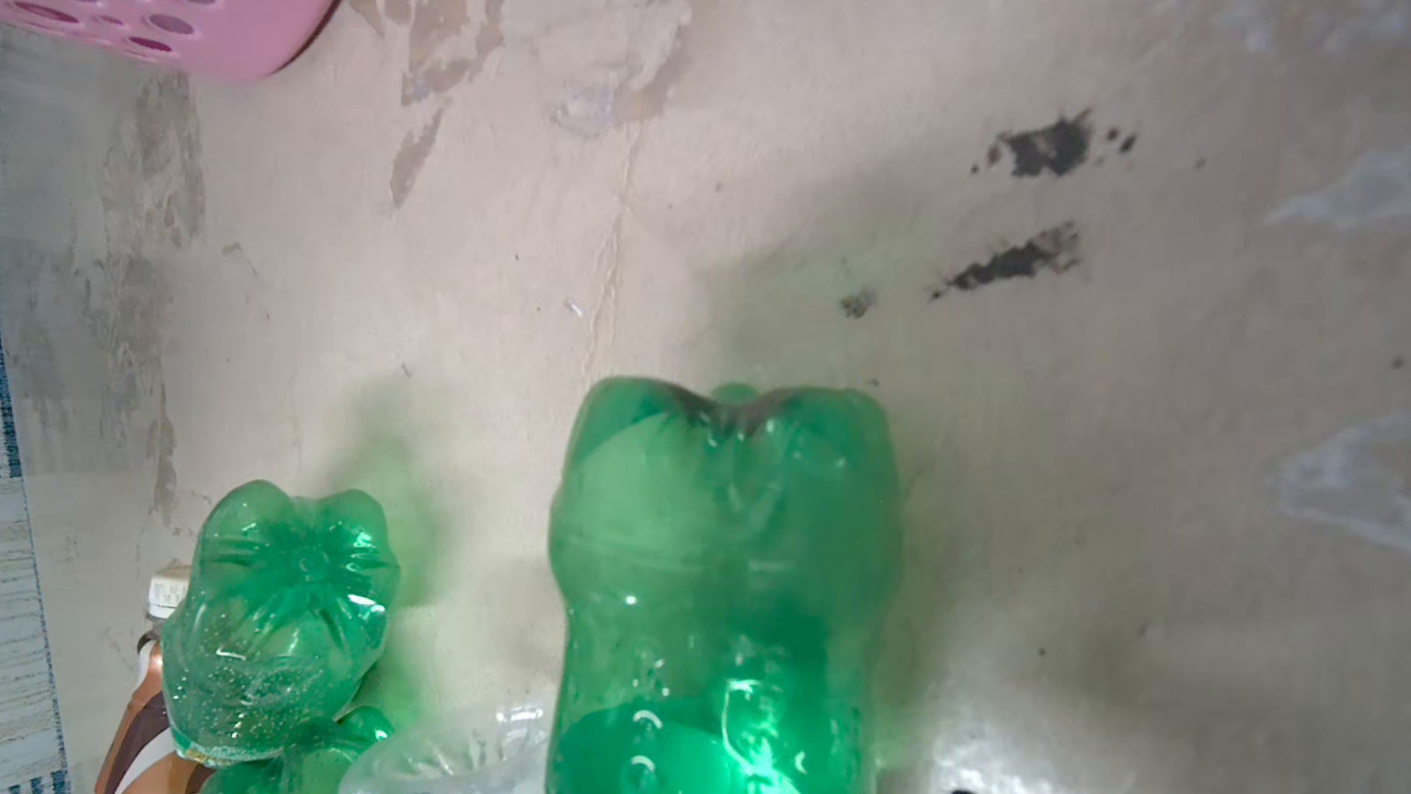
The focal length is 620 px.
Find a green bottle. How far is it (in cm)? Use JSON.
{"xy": [277, 625], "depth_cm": 16.6}
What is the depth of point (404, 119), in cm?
20.0
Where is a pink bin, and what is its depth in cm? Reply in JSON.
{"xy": [215, 8], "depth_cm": 19.6}
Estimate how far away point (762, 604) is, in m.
0.09
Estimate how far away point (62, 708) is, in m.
0.52
